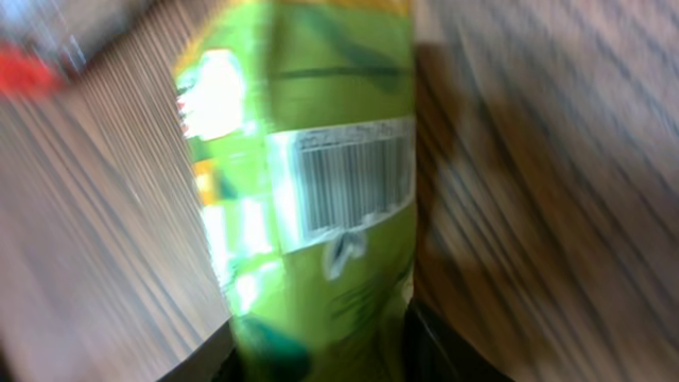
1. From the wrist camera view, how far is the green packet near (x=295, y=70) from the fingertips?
2.6 inches
